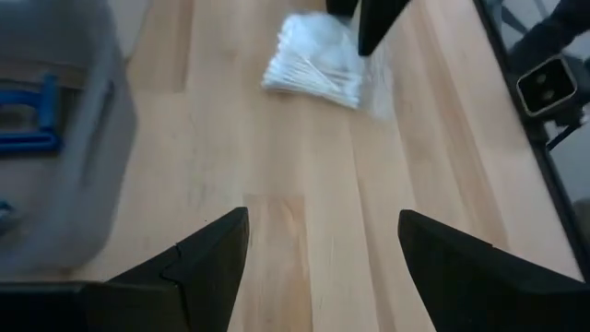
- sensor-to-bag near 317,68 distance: 24.5 cm
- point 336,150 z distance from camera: 23.8 cm
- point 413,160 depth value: 25.2 cm
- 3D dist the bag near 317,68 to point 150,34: 13.9 cm
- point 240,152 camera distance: 22.0 cm
